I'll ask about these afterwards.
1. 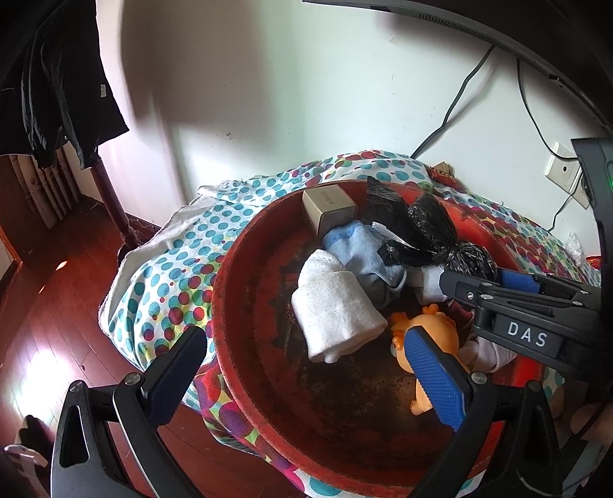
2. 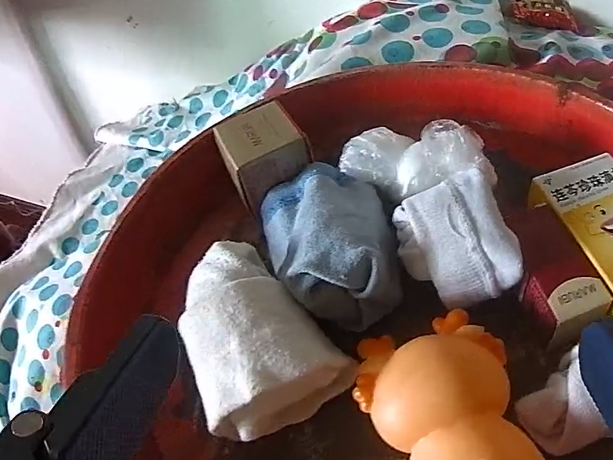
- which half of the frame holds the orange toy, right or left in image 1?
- right
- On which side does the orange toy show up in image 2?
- right
